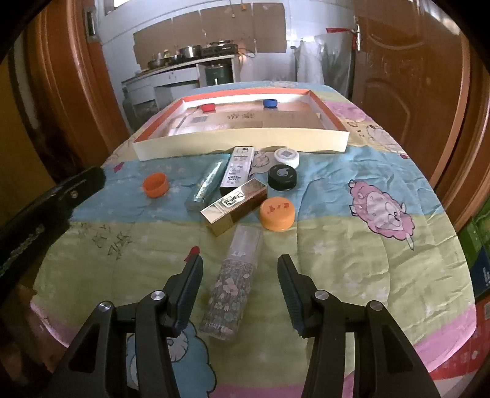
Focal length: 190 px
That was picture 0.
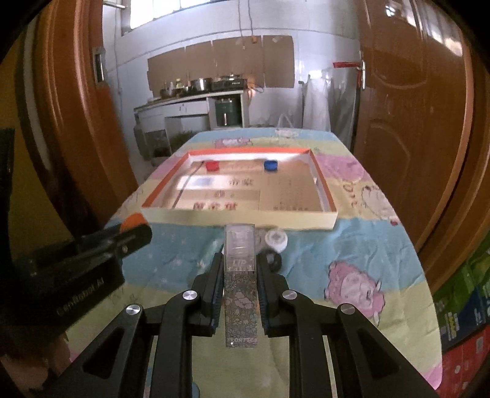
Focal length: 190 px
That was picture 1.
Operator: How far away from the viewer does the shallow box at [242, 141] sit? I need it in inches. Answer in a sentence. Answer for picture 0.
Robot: Its depth is about 8.8 in.
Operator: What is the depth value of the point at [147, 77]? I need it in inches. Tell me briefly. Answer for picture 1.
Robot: Around 70.8 in.
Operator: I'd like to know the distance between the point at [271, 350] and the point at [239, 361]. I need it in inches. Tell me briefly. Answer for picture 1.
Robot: Close to 1.3 in.
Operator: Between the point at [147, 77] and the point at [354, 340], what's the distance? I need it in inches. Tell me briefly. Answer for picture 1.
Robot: About 109.8 in apart.
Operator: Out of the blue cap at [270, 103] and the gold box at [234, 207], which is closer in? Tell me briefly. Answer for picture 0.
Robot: Going with the gold box.
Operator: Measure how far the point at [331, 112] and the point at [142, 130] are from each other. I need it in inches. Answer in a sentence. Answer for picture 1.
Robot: They're about 77.8 in apart.
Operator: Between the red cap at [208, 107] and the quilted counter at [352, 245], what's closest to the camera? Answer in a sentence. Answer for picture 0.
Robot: I'd say the quilted counter.
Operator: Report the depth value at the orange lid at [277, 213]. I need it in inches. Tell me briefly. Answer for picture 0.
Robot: Roughly 5.8 in from the viewpoint.
